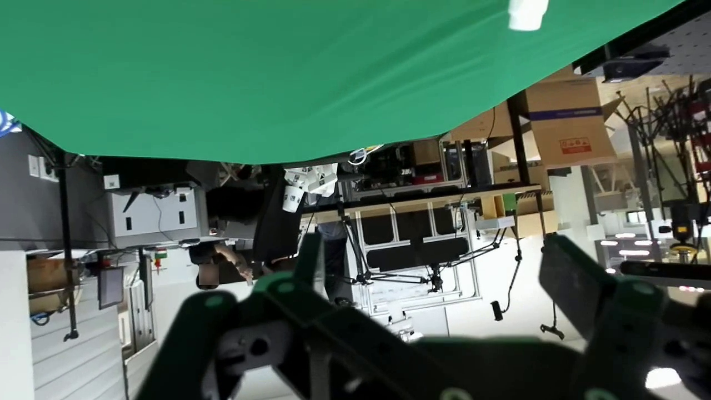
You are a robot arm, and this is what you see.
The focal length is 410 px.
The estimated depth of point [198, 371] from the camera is 0.3 feet.
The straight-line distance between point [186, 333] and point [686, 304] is 0.4 feet.
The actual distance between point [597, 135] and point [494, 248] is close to 3.4 feet.
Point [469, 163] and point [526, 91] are 3.5 feet apart.
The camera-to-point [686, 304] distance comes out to 0.4 feet.
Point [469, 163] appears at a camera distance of 12.0 feet.
